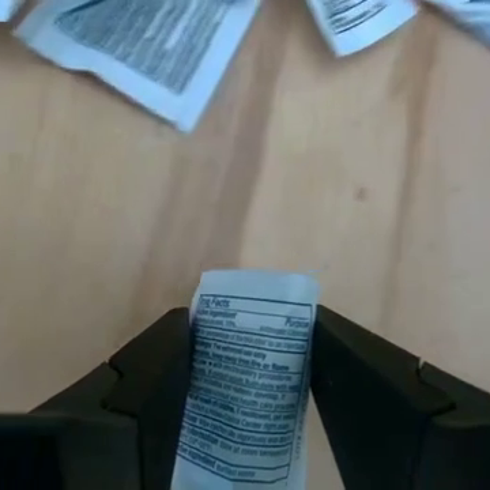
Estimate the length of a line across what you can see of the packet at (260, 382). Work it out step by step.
Actual span ≈ 2.5 cm
Opposite edges: (190, 377), (308, 386)
Span in pixels = sqrt((308 - 190)^2 + (386 - 377)^2) = 118 px
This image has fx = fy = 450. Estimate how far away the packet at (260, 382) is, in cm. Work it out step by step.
Distance from the camera = focal length * actual span / span in pixels = 450 * 2.5 / 118 = 9.5 cm
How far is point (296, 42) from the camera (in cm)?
13.2
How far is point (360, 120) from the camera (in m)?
0.132
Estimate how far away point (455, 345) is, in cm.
12.8
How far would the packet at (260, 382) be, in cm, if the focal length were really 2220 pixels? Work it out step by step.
Distance from the camera = focal length * actual span / span in pixels = 2220 * 2.5 / 118 = 47.0 cm
